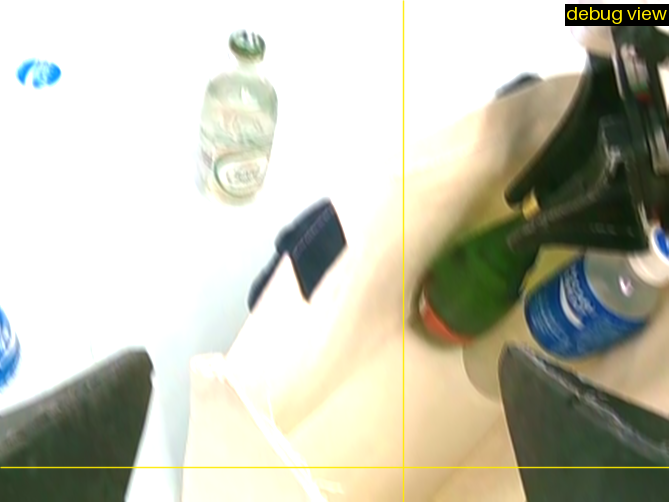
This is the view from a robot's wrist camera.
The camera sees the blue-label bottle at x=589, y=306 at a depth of 39.5 centimeters.
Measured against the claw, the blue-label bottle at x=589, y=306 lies right.
